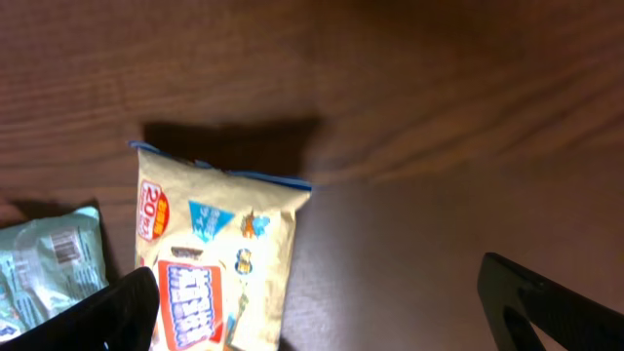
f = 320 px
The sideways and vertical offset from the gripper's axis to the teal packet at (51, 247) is 18.7cm left and 7.1cm down.
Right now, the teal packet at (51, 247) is 22.9cm from the gripper tips.
